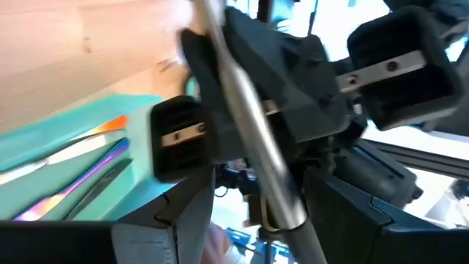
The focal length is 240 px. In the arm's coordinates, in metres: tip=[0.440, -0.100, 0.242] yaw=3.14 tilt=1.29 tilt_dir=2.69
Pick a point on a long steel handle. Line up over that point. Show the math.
Long steel handle: pixel (249, 125)
Going straight down, the gripper lands: left of the image
Gap right in the image ≈ 0.017 m
Gap up in the image ≈ 0.014 m
Image right, in the arm's axes = (cos(yaw), sin(yaw)) = (cos(3.14), sin(3.14)) = (-1.000, 0.002)
Image up, in the arm's axes = (-sin(yaw), cos(yaw)) = (-0.002, -1.000)
Move = gap right × image right + gap up × image up = 0.017 × (-1.000, 0.002) + 0.014 × (-0.002, -1.000) = (-0.017, -0.014) m
New position = tip + move = (0.440, -0.100) + (-0.017, -0.014) = (0.423, -0.114) m
Length of the move = √((-0.017)² + (-0.014)²) = 0.022 m
Already lined up (within 0.02 m)? 0.022 ≥ 0.02, so no
